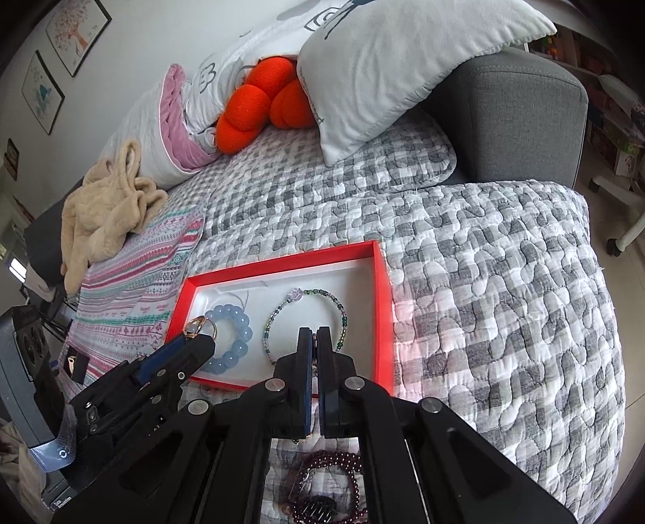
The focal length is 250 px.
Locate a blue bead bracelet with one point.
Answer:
(231, 332)

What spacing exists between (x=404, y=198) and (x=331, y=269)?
0.453 feet

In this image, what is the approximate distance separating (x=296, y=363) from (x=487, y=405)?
127 mm

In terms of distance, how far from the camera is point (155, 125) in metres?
0.614

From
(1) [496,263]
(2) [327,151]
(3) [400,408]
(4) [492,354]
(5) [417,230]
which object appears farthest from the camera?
(2) [327,151]

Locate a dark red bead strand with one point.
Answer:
[334, 483]

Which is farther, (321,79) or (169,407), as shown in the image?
(321,79)

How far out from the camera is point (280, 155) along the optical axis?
46.3 cm

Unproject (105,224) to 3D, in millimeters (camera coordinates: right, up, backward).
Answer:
(-740, 170, -630)

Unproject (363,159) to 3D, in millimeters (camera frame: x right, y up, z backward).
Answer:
(70, 165, -330)

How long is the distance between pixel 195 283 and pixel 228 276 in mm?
45

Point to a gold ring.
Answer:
[198, 325]

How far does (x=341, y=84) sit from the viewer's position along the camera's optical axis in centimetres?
25.0

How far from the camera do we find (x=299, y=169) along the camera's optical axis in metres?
0.391

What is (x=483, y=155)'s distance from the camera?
0.214m

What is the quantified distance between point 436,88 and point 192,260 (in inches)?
17.83

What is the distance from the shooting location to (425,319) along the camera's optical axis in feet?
0.541

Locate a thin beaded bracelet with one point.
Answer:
(306,319)

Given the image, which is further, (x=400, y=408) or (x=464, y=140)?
(x=464, y=140)

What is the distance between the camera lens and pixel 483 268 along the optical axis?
163 mm

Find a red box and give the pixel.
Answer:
(385, 306)

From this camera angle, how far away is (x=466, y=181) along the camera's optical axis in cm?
25.4
